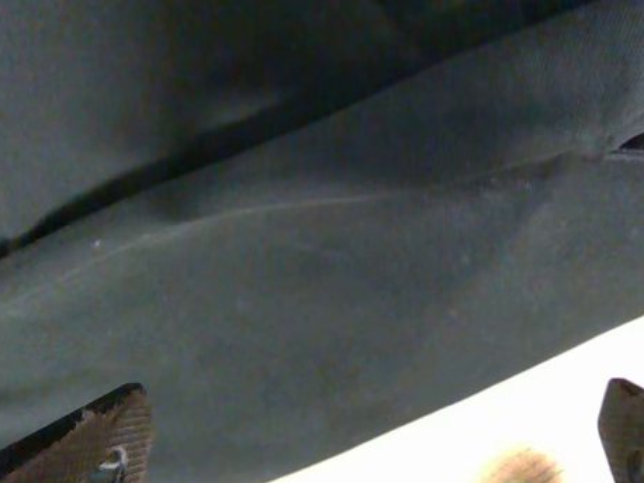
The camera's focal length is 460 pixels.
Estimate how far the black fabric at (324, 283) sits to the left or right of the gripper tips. About 0.7 in to the left, I think.
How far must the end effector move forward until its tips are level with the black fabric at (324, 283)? Around 2.9 in to go.
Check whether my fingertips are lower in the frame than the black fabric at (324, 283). Yes.
